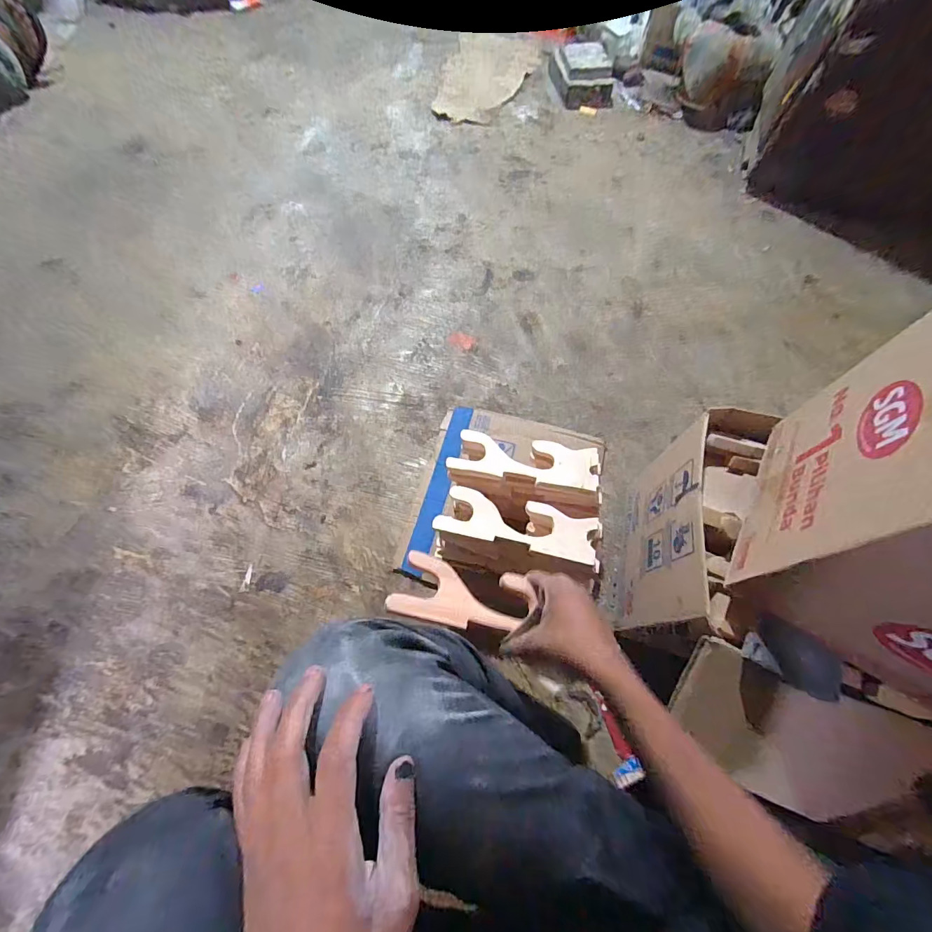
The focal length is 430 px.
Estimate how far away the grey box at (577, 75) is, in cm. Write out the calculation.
Edge pixels: (578, 41), (578, 109)
Actual size ≈ 22.2 cm
Apparent size = 109 - 41 = 68 px
Distance from the camera = focal length × actual size / apparent size = 430 × 22.2 / 68 = 140.4 cm
